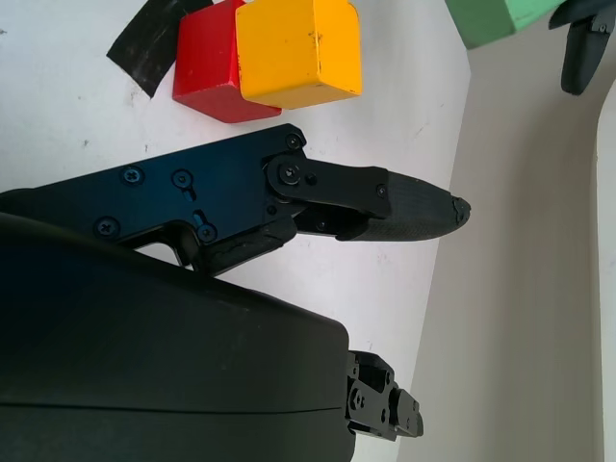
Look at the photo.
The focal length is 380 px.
quick check: the point at (70, 162) or the point at (137, 101) closer to cam?
(A) the point at (137, 101) (B) the point at (70, 162)

B

quick q: the point at (192, 134) farther from cam than the point at (582, 129)?
(A) No (B) Yes

A

How much distance separates the camera from the point at (202, 166)?
(A) 5.3 cm (B) 13.5 cm (C) 21.6 cm (D) 8.5 cm

D

the depth at the point at (421, 307)?
(A) 42.3 cm (B) 68.1 cm

B

What's the distance between the point at (70, 162) and the point at (192, 134)?
(A) 7.6 cm (B) 12.8 cm

A

What is the distance between the camera and the point at (92, 20)?
(A) 29.7 cm (B) 18.3 cm (C) 48.3 cm

B

Quick check: how far is the point at (92, 20) from the point at (582, 129)?
(A) 44.7 cm (B) 22.3 cm (C) 89.6 cm (D) 11.1 cm

C

how far is the point at (202, 166) from the point at (421, 307) in real life
(A) 146.5 cm (B) 65.1 cm (C) 97.7 cm (D) 219.8 cm

B

